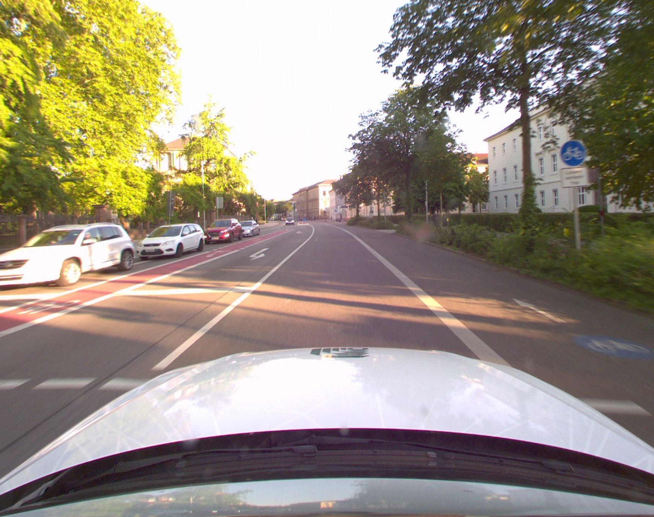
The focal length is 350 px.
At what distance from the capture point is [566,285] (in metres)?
7.37

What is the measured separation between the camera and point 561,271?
7608 mm

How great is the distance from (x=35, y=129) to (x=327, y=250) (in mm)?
18806

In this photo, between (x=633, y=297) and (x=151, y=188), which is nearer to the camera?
(x=633, y=297)

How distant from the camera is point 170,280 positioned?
9597mm

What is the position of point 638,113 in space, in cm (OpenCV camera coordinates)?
(1516, -692, 1612)

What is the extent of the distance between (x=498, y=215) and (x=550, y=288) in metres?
17.8

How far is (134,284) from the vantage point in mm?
9420

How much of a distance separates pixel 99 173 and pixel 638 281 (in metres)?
30.7

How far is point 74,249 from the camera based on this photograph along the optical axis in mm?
9986

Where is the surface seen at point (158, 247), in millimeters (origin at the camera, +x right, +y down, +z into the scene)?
(-6971, -506, 14866)

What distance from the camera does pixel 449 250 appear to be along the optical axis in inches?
585

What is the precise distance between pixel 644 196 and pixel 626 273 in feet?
38.6

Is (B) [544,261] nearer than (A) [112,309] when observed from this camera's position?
No

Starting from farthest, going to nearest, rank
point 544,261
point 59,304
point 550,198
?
point 550,198, point 544,261, point 59,304

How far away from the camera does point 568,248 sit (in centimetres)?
845

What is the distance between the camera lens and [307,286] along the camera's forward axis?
7980 millimetres

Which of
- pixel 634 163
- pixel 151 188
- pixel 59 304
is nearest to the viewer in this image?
pixel 59 304

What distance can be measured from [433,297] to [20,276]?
976 centimetres

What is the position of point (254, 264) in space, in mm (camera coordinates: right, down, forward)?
(-2410, 159, 11936)

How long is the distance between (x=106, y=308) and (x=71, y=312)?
1.90ft

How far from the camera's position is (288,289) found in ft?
25.3

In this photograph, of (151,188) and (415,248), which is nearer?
(415,248)
